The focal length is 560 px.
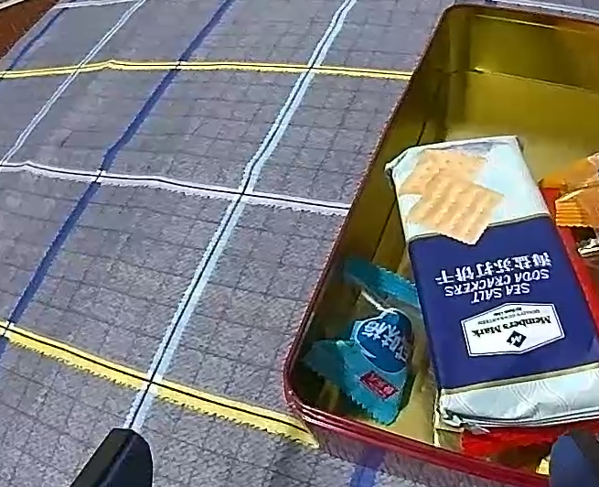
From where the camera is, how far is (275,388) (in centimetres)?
22.4

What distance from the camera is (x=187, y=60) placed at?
38.9 cm

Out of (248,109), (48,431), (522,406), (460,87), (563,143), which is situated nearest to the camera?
(522,406)

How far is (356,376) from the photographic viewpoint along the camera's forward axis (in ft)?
0.662

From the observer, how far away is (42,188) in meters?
0.342

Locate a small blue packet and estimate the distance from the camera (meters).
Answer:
(372, 356), 0.199 meters

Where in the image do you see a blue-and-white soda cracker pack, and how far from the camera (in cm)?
(500, 292), 16.7 cm

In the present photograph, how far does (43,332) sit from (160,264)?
0.073 m

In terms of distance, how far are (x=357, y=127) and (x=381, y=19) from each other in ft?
0.377

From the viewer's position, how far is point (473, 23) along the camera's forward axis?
0.286m

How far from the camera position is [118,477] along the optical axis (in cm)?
9.2

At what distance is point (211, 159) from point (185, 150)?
22 mm

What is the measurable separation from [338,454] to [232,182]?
16.0 centimetres

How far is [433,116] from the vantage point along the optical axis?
0.291 meters

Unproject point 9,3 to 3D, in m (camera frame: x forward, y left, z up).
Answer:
(1.431, 0.884, 0.730)

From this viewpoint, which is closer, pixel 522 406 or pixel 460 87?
pixel 522 406

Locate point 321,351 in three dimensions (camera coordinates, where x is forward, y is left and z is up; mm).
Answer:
(197, -8, -38)

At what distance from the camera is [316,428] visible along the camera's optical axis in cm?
17.5

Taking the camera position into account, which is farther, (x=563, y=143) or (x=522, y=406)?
(x=563, y=143)
